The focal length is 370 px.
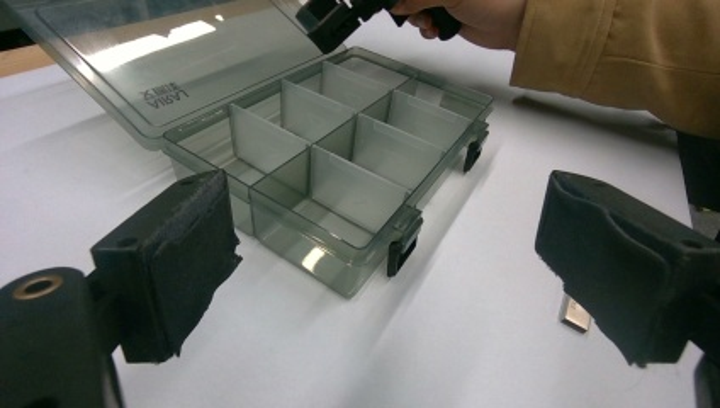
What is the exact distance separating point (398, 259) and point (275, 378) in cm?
7.7

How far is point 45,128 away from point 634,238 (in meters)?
0.332

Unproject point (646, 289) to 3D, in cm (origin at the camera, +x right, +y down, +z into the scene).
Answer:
(5.2, 1.6, 6.6)

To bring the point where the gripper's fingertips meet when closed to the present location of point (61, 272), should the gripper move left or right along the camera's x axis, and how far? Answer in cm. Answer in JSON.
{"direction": "left", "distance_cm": 6.3}

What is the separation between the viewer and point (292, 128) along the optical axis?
0.884ft

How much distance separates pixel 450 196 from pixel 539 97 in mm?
231

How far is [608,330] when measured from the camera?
7.5cm

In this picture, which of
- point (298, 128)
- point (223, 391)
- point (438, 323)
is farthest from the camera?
point (298, 128)

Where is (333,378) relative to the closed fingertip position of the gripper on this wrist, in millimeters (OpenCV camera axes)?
(-21, 67, 41)

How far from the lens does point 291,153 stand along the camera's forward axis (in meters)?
0.217

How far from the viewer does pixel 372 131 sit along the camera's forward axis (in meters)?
0.238

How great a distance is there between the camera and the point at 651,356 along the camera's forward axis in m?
0.067

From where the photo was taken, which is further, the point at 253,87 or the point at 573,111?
the point at 573,111

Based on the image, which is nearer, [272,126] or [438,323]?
[438,323]

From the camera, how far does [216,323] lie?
165 mm

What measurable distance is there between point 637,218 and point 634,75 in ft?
0.995

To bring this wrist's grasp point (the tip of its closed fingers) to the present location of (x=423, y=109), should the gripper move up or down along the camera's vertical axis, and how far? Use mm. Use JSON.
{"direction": "up", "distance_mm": 73}

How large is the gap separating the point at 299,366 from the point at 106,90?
18.6 cm

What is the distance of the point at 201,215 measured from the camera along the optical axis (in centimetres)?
8.2

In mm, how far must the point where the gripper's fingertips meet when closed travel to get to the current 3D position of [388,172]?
135

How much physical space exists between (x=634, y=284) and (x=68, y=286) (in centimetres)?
10.0

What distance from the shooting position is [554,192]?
8.8 cm

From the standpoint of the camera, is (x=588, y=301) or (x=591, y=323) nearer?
(x=588, y=301)

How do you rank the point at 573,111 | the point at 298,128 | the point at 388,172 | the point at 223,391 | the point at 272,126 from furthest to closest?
the point at 573,111
the point at 298,128
the point at 388,172
the point at 272,126
the point at 223,391

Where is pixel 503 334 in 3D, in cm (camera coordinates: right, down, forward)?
(7.1, 6.4, 17.9)

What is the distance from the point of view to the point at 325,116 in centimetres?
25.1

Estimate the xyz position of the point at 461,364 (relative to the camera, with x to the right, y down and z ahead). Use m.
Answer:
(0.046, 0.073, 0.165)
